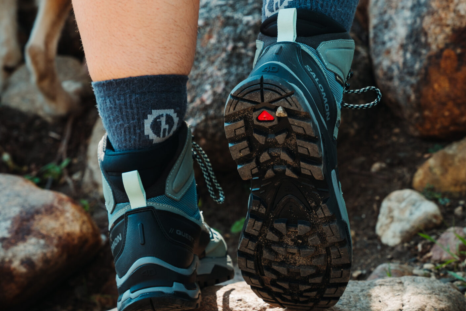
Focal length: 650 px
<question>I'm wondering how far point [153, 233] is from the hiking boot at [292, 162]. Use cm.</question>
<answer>15.2 cm</answer>
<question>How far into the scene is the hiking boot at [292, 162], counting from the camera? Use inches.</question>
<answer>23.5 in</answer>
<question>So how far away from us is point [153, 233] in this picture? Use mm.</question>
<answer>622 mm</answer>
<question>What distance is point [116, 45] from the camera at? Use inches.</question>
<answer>24.0 in</answer>
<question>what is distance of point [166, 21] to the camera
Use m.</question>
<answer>0.612 m</answer>
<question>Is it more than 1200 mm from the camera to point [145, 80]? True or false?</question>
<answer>false</answer>
